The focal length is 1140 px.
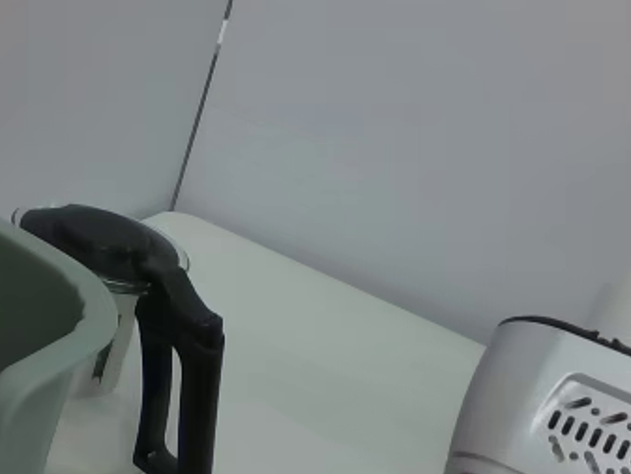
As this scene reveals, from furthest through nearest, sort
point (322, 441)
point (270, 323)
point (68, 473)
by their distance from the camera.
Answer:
point (270, 323) > point (322, 441) > point (68, 473)

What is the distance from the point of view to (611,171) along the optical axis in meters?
0.852

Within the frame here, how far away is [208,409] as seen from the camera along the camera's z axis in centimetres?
52.7

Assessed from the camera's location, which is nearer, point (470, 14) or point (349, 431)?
point (349, 431)

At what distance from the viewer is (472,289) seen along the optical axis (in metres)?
0.906

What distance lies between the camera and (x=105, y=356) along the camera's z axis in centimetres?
55.6

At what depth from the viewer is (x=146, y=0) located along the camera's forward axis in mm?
781

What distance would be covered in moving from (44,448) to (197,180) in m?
0.656

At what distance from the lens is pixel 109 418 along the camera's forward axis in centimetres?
59.6

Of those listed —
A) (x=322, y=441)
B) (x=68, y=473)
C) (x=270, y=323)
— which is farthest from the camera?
(x=270, y=323)

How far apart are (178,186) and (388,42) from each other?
8.37 inches

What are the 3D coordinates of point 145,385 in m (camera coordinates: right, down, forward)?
(-0.082, 0.071, 0.542)

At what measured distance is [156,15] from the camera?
0.801 meters

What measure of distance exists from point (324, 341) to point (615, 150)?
0.809 ft

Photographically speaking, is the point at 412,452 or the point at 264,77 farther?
the point at 264,77

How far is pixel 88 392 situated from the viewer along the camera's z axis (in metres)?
0.569

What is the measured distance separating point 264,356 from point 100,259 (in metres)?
0.246

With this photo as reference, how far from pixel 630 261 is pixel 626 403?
1.898 feet

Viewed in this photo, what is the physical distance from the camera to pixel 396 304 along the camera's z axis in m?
0.929

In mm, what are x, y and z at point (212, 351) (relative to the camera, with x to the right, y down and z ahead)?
(-47, 52, 519)

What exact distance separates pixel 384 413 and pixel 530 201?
0.226 m

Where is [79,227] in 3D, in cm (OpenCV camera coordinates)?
(-11.3, -0.5, 54.0)

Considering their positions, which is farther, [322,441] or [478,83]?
[478,83]
